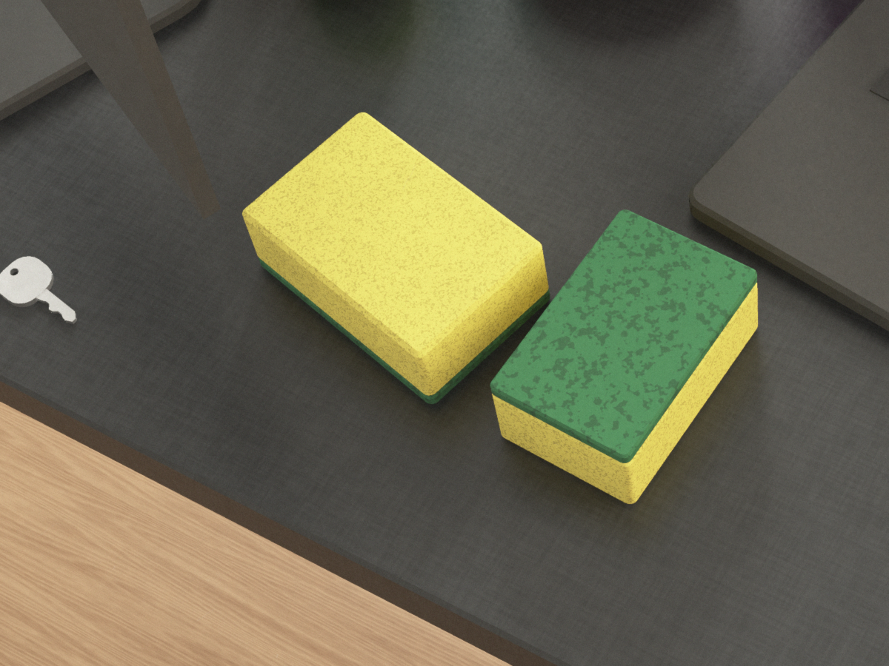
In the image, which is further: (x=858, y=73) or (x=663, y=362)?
(x=858, y=73)

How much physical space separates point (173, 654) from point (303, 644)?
0.103m

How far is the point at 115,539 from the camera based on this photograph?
168.6cm

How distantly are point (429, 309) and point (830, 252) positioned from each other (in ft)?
0.550

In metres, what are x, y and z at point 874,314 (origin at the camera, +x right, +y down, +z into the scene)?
(0.174, -0.007, 0.837)

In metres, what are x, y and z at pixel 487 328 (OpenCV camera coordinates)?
(0.017, -0.002, 0.845)

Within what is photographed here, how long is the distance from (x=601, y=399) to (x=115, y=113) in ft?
0.976

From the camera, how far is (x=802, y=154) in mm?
879

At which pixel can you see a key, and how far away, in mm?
[32, 286], 909 mm

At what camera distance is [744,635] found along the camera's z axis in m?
0.779

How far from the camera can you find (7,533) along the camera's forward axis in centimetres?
170.2

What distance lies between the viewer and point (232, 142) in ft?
3.087

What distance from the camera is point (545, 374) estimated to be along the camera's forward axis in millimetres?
805

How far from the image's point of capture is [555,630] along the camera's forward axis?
79.1 centimetres

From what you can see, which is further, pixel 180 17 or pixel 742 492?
pixel 180 17

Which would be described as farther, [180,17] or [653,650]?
[180,17]

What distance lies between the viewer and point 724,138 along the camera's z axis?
90.4 cm

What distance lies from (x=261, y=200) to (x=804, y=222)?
0.745ft
